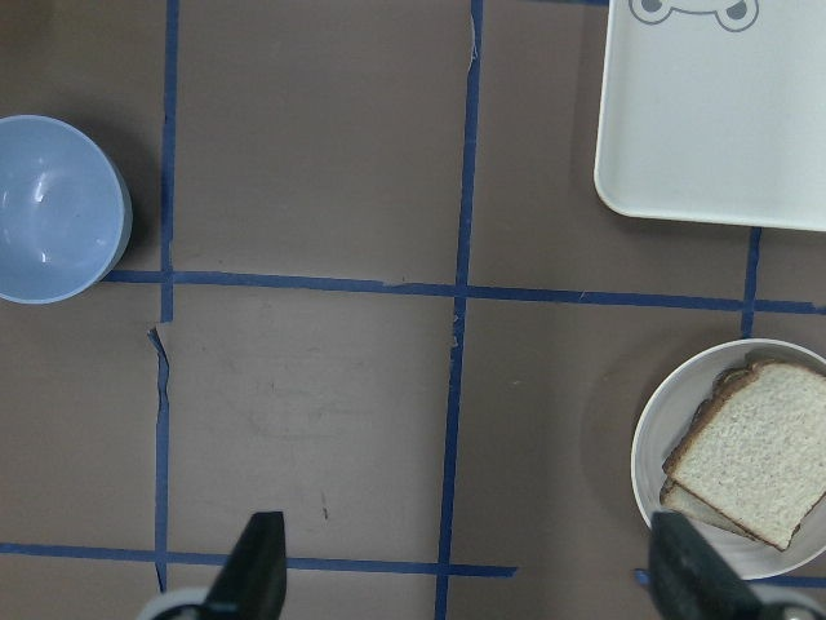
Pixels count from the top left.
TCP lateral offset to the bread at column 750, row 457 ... 24.9 centimeters to the right
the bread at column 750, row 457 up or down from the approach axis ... down
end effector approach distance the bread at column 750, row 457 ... 30.6 centimeters
